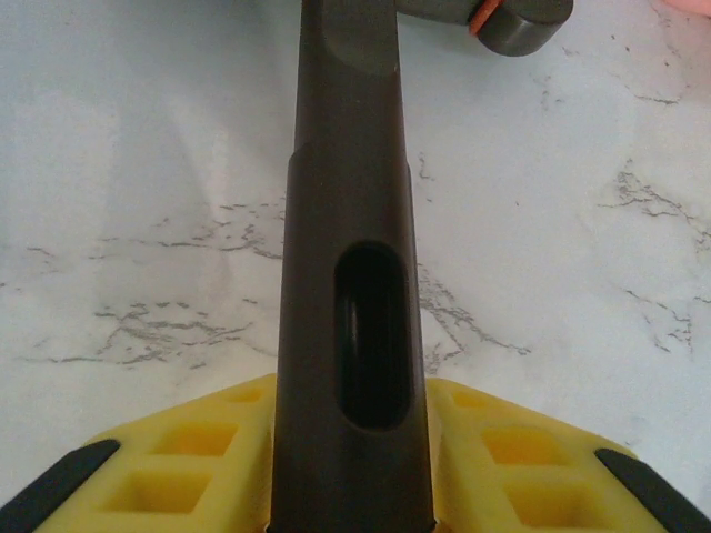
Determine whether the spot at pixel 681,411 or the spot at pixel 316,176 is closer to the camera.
The spot at pixel 316,176
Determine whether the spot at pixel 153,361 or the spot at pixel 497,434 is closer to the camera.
The spot at pixel 497,434
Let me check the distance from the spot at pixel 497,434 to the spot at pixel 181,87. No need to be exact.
10 cm
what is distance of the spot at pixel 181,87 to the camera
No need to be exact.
11 cm
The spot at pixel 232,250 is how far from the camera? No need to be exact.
10 cm
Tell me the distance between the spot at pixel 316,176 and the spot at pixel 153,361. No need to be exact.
6 cm
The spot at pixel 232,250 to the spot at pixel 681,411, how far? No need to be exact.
14 cm
